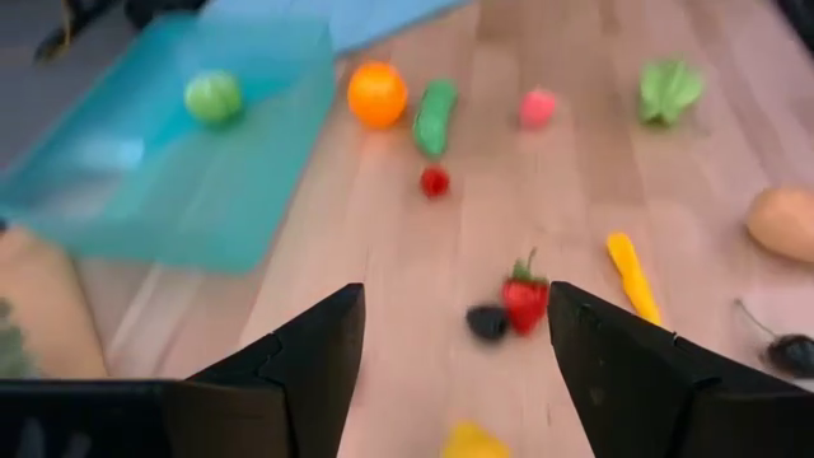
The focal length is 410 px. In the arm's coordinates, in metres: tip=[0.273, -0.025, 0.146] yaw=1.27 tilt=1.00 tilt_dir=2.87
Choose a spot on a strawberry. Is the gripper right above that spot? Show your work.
Strawberry: at (522, 299)
Where the gripper would land: (440, 433)
Gap right in the image ≈ 0.053 m
Gap up in the image ≈ 0.072 m
Image right, in the arm's axes = (cos(yaw), sin(yaw)) = (cos(1.27), sin(1.27)) = (0.296, 0.955)
Image up, in the arm's axes = (-sin(yaw), cos(yaw)) = (-0.955, 0.296)
Move = gap right × image right + gap up × image up = 0.053 × (0.296, 0.955) + 0.072 × (-0.955, 0.296) = (-0.053, 0.072) m
Goal = tip + move = (0.273, -0.025) + (-0.053, 0.072) = (0.220, 0.047) m
Length of the move = √((-0.053)² + 0.072²) = 0.089 m
Lined up (within 0.02 m)? 0.089 ≥ 0.02, so no
